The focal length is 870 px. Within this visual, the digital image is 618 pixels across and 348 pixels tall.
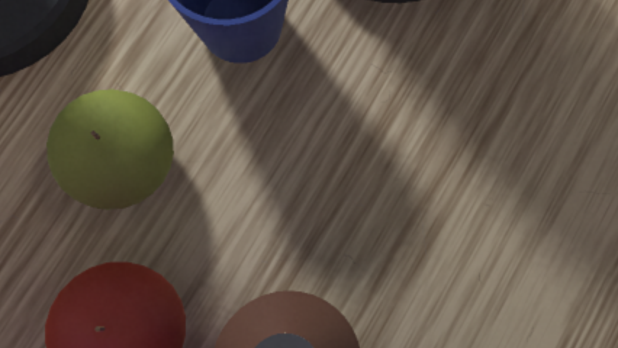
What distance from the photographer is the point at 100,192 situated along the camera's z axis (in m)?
0.48

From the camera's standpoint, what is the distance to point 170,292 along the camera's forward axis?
475mm

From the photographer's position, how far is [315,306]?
40.0 cm

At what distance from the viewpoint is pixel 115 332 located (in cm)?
44.8

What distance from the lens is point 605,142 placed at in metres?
0.53

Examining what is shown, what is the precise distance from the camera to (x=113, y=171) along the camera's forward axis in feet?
1.55

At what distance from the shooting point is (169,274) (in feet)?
1.70
